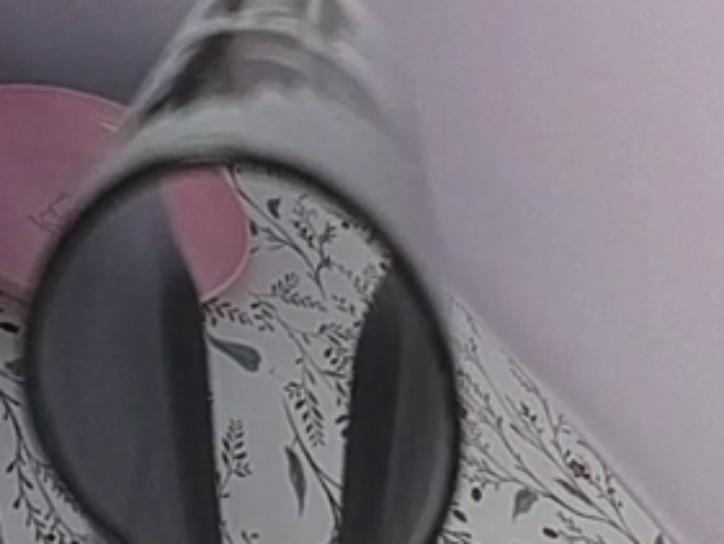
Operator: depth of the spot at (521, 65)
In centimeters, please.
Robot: 59.4cm
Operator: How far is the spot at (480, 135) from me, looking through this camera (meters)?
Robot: 0.622m
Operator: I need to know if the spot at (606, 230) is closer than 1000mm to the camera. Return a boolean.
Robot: true
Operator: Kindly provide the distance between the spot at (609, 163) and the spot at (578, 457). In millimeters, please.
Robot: 191mm
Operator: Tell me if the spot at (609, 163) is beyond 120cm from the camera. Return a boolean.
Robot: false
